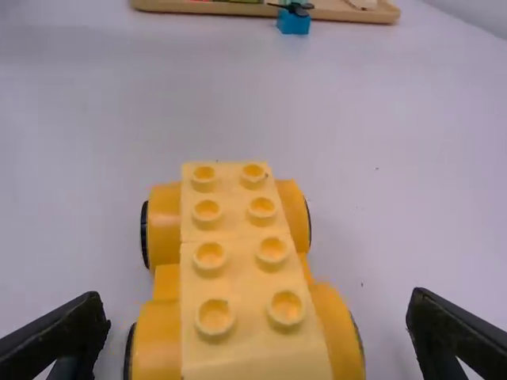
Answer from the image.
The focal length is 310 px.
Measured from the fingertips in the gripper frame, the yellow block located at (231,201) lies 0.8 centimetres to the left, 2.8 centimetres up and 1.6 centimetres forward.
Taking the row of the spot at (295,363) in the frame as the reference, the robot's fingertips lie above it.
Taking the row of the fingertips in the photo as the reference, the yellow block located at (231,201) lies above it.
